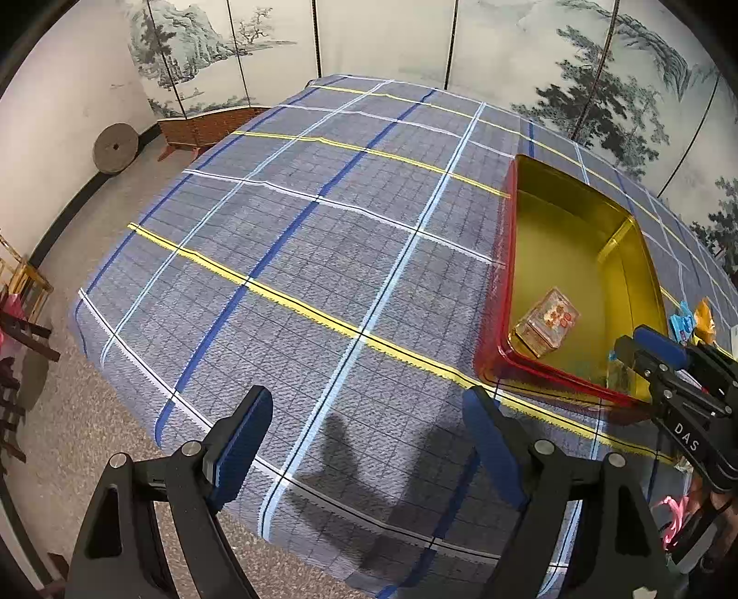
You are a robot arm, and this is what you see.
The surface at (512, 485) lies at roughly 6.0 centimeters from the camera.
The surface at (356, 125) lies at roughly 35.4 centimeters from the camera.
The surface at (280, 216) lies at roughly 25.5 centimeters from the camera.
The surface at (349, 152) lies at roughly 31.3 centimeters from the camera.
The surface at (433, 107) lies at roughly 40.5 centimeters from the camera.
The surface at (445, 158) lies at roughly 31.2 centimeters from the camera.
